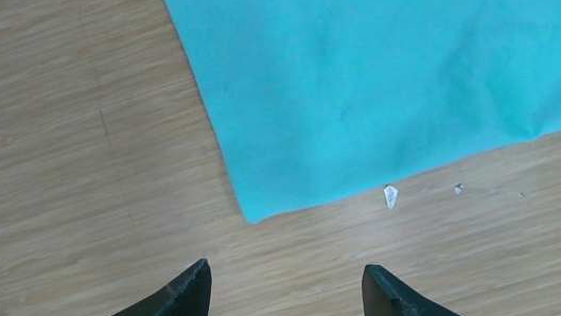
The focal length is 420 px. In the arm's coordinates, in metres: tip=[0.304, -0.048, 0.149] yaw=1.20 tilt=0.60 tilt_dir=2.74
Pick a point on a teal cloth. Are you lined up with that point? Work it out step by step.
Teal cloth: at (351, 79)
Where the gripper would land if lowered vertically: (287, 191)
Offset right in the picture: about 0.040 m
Offset up in the picture: about 0.071 m
Picture right, in the arm's axes = (cos(yaw), sin(yaw)) = (cos(1.20), sin(1.20)) = (0.362, 0.932)
Picture up, in the arm's axes = (-sin(yaw), cos(yaw)) = (-0.932, 0.362)
Move = offset right * picture right + offset up * picture up = 0.040 * (0.362, 0.932) + 0.071 * (-0.932, 0.362) = (-0.052, 0.063) m
Target = tip + move = (0.304, -0.048) + (-0.052, 0.063) = (0.252, 0.015) m
Distance to move = sqrt((-0.052)^2 + 0.063^2) = 0.082 m
Lined up (within 0.02 m)? 0.082 >= 0.02, so no
